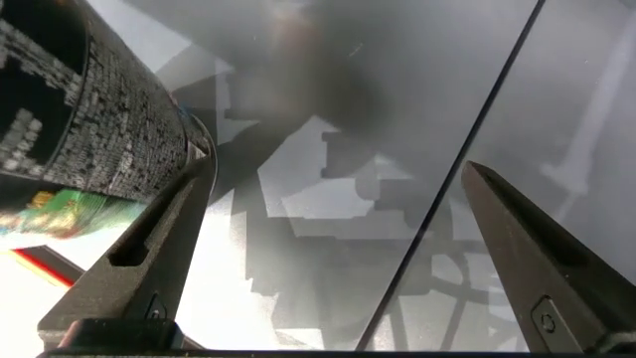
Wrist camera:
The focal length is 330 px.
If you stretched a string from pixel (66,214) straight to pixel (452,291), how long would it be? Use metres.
0.157 m

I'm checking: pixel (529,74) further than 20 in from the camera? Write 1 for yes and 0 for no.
0

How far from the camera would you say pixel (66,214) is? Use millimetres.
70 mm

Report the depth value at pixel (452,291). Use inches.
6.2 in

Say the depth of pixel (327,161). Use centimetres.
16.7 cm

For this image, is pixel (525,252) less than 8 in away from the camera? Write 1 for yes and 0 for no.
1

